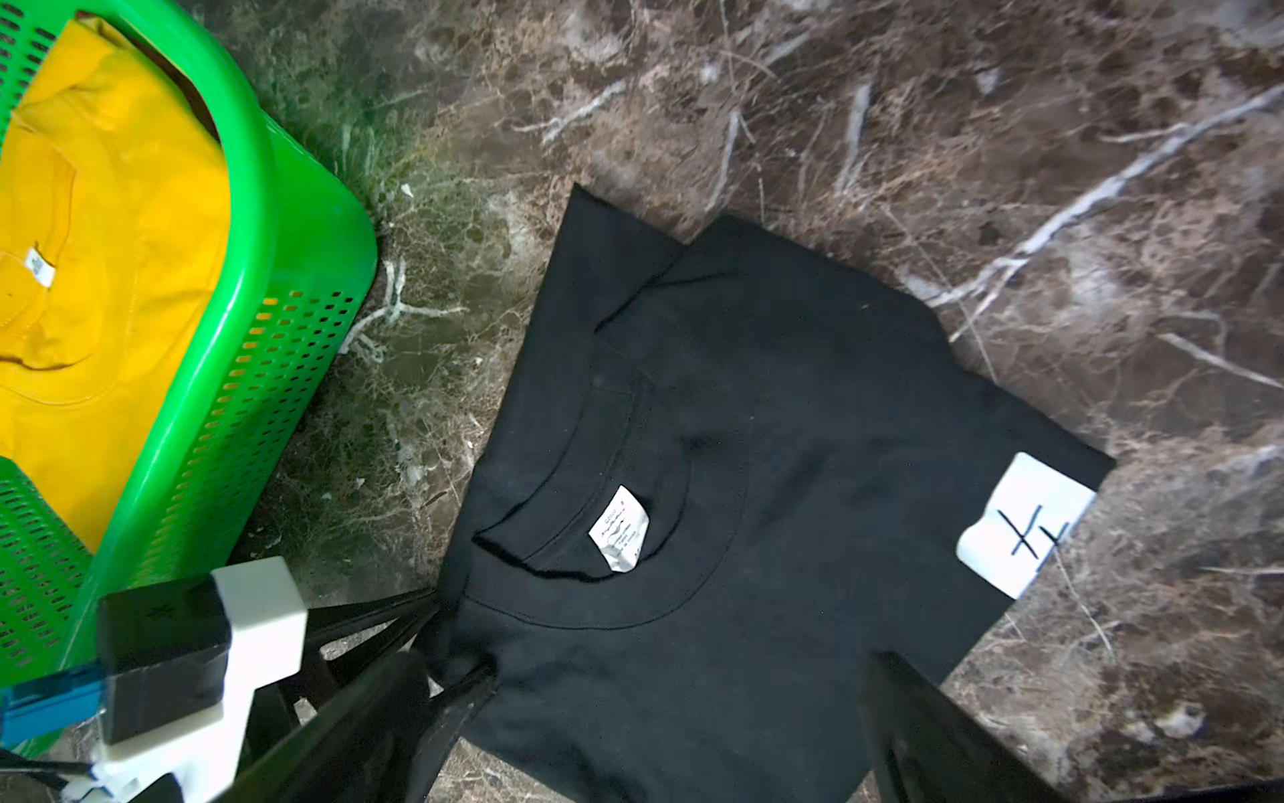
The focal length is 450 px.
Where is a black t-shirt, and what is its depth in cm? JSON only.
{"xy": [764, 431], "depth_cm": 20.1}
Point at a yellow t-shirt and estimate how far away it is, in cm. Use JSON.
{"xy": [116, 228], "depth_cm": 23.4}
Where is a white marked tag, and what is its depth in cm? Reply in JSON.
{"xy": [1021, 537], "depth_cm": 17.8}
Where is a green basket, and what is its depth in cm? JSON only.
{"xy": [265, 228], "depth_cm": 15.9}
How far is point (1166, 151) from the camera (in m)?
0.164
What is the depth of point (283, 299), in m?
0.200
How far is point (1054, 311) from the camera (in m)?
0.177
